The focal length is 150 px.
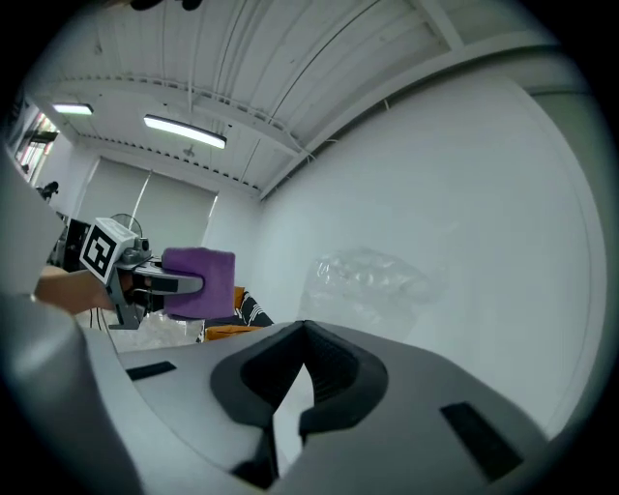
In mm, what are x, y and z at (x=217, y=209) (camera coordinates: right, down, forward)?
(-2023, -860, 2862)

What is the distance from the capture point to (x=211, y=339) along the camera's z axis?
35.68 inches

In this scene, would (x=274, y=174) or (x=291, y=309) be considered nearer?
(x=291, y=309)

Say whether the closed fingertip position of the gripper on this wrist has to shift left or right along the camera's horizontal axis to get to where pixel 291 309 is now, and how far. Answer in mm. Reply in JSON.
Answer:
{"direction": "left", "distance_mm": 146}

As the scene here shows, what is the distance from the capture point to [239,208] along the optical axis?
3105mm

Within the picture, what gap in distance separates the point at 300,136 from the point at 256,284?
2220mm

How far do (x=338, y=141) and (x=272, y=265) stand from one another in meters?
1.691

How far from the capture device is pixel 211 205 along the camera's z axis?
2.896 m

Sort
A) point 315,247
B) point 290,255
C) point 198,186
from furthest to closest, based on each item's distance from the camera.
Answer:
1. point 198,186
2. point 290,255
3. point 315,247

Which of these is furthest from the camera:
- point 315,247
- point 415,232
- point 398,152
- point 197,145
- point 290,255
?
point 197,145

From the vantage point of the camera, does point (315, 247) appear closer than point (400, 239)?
No

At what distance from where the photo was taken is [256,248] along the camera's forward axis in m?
2.785

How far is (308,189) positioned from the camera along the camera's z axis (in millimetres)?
1636

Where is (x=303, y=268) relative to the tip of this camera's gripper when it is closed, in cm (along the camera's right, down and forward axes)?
(-4.3, 12.3, 116.3)

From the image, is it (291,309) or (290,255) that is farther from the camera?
(290,255)

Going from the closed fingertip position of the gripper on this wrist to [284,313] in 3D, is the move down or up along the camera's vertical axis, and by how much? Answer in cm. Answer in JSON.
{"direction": "down", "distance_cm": 56.8}

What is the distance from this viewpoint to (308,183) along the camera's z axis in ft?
5.526

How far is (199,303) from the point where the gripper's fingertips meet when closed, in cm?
18.3

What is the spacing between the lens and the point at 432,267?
0.488 m

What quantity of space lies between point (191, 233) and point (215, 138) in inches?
86.27

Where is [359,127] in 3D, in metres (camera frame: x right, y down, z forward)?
(0.484, -1.163, 1.124)

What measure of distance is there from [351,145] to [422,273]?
1241 mm

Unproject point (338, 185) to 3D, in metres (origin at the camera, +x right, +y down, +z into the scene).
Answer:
(0.255, -0.535, 1.167)

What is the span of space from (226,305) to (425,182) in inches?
35.74

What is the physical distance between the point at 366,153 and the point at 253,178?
8.295 feet

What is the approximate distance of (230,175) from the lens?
9.129ft

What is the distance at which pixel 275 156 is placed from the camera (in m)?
2.030
